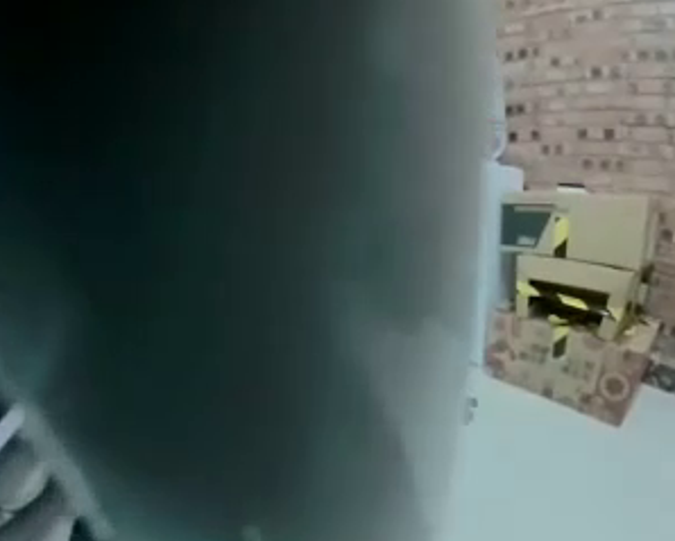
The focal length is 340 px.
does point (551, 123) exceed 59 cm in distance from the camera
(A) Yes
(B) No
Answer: A
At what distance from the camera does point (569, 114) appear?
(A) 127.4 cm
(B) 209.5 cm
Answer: A
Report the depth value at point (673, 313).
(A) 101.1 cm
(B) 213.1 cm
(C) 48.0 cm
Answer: A
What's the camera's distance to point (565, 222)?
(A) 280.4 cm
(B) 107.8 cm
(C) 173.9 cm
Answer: B
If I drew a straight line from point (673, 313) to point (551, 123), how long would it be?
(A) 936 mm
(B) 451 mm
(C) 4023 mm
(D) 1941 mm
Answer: A
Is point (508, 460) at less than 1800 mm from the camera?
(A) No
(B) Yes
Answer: B
